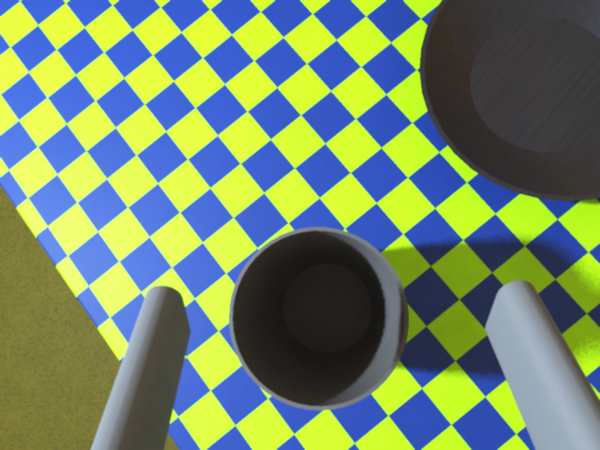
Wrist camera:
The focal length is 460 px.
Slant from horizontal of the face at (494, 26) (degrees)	26°
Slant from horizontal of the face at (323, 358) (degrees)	80°
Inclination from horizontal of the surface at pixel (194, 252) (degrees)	0°
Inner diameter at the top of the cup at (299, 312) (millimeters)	68 mm
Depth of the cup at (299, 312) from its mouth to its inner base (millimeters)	95 mm
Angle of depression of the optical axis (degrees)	80°
